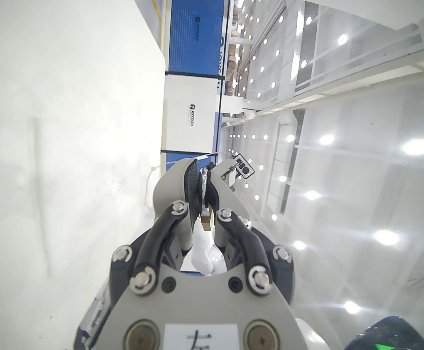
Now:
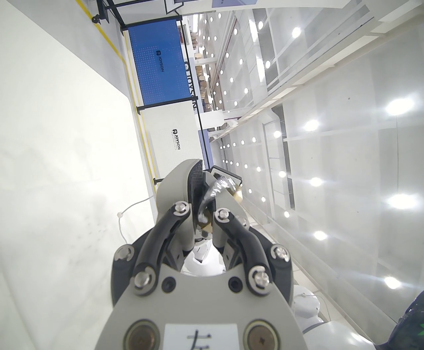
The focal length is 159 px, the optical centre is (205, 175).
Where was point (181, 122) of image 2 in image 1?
[201, 99]
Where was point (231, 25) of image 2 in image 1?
[278, 11]
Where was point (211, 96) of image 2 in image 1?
[236, 81]
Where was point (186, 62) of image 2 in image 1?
[223, 37]
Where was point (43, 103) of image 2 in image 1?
[99, 43]
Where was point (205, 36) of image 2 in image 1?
[248, 15]
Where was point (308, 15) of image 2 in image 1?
[359, 26]
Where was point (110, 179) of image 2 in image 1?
[135, 138]
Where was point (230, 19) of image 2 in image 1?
[279, 5]
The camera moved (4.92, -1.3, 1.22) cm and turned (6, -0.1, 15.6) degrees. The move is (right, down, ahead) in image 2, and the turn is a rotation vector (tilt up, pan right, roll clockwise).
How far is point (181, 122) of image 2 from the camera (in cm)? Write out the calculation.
Same point in image 1: (201, 99)
Lens distortion: small
With the camera's turn undone = (201, 99) rotated by (-6, 0.1, -15.6) degrees = (184, 122)
Disparity in x = 184 - 181 = 3 px, too small to triangulate
Depth by eye ~ 297.1 cm
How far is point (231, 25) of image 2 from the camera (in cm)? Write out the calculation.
Same point in image 1: (278, 11)
Lens distortion: too large to triangulate
Depth by eye ~ 667.0 cm
